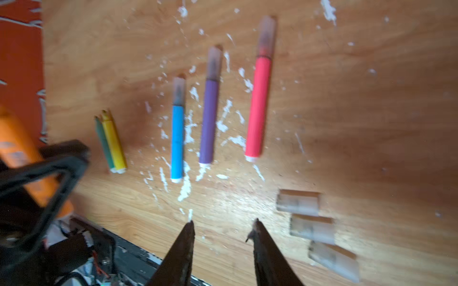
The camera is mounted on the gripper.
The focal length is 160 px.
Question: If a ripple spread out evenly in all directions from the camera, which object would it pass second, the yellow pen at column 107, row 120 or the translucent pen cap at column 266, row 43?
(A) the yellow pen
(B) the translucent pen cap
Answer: A

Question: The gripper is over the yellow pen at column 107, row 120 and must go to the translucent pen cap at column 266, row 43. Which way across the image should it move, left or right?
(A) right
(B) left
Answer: A

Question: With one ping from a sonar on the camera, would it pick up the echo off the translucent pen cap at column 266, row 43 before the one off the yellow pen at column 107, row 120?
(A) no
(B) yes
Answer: B

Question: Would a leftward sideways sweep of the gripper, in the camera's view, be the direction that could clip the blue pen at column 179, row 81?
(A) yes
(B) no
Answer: A

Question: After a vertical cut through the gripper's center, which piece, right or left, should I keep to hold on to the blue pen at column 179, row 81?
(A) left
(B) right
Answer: A

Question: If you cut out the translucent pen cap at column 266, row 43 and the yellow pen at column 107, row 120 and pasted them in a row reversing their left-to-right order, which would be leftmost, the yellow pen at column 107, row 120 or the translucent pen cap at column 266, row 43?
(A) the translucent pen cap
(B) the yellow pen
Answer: A

